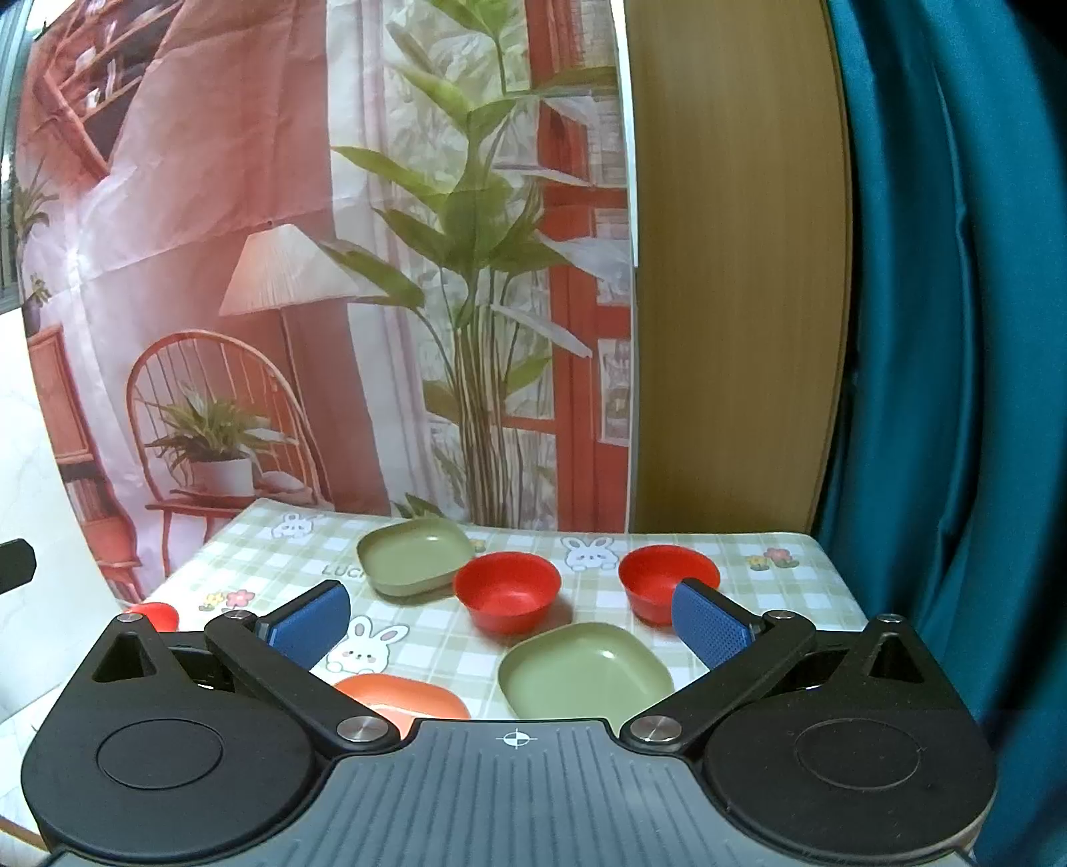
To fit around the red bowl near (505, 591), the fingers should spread 12cm.
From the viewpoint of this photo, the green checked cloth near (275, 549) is 71cm away.
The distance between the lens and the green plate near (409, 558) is 68cm.
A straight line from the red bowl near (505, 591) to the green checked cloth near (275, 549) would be 37cm long.
